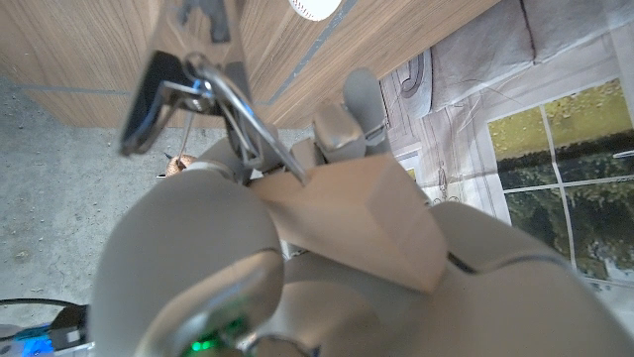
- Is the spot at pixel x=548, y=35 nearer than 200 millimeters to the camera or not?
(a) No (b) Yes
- a
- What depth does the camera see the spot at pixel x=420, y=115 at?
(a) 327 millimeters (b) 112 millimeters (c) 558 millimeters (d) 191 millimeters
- c
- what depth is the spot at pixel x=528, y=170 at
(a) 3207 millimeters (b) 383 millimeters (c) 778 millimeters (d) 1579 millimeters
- b
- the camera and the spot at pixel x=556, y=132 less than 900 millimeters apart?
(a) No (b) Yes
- b
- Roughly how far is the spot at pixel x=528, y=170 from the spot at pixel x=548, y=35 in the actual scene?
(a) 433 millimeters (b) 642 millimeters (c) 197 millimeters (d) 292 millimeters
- c
